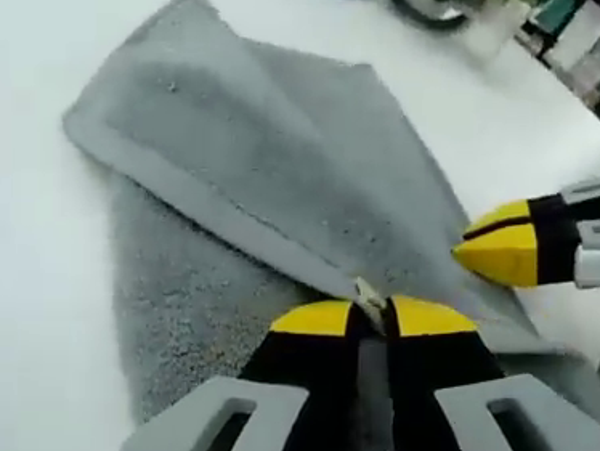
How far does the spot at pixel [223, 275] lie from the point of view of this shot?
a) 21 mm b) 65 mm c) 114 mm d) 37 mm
c)
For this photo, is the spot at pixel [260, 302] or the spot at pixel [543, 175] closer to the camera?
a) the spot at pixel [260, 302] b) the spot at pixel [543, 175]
a)
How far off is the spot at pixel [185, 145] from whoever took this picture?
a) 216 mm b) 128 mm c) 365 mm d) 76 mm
b)
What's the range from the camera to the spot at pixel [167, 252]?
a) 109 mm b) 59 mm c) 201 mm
a)
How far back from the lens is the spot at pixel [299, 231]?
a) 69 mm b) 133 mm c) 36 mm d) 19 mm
b)
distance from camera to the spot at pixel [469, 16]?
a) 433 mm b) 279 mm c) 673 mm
a)
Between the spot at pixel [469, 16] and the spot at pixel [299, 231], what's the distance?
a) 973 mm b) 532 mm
b)
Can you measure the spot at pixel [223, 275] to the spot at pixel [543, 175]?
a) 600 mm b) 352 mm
b)
